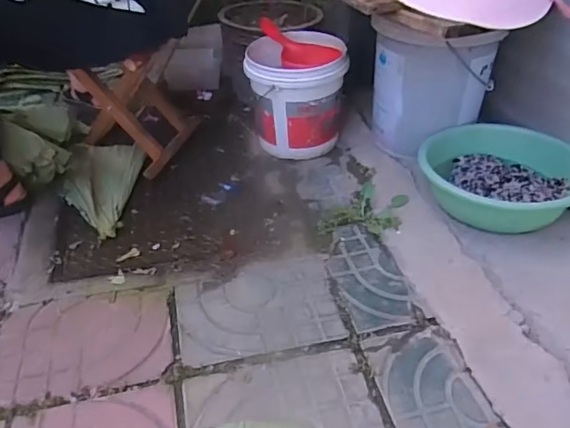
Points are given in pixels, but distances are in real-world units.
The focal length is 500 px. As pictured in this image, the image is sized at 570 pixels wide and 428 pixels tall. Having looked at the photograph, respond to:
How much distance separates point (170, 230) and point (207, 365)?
0.374m

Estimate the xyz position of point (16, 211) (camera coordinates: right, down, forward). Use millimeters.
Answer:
(-613, -5, 1151)

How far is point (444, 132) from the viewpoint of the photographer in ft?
3.909

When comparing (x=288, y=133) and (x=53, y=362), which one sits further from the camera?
(x=288, y=133)

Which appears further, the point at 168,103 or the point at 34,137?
the point at 168,103

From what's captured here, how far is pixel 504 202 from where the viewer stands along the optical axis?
1023 mm

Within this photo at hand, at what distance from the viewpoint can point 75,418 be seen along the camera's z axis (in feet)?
2.501

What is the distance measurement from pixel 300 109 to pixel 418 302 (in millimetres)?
544

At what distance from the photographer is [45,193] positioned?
1187 millimetres

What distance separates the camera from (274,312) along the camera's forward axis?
2.972 ft

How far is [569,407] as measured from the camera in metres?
0.731

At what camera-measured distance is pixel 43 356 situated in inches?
33.32

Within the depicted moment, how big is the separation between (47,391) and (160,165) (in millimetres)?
643

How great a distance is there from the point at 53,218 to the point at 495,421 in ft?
3.173

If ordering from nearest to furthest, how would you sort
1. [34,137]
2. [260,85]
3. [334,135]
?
[34,137] < [260,85] < [334,135]

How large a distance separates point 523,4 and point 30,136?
1049 millimetres

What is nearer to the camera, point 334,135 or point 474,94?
point 474,94

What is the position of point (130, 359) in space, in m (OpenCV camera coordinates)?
(-0.258, 0.243, 0.844)

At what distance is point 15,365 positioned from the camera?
0.832m

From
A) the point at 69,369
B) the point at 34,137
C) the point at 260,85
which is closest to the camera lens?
the point at 69,369

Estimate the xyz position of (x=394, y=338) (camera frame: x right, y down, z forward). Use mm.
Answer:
(191, 217, 881)

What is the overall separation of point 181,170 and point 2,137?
40.3cm

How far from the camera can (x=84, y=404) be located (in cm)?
78.2
